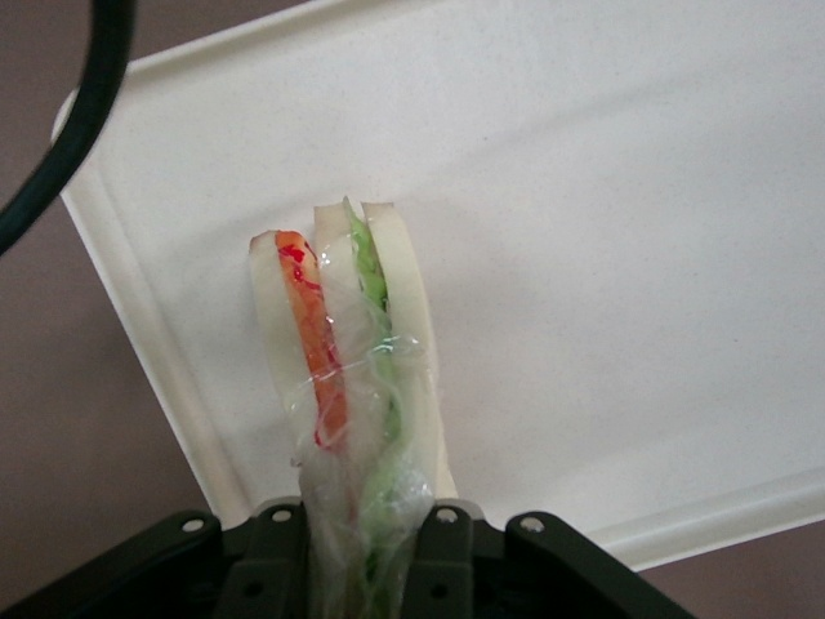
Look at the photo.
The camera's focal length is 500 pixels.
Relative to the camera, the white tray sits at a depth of 20 cm.
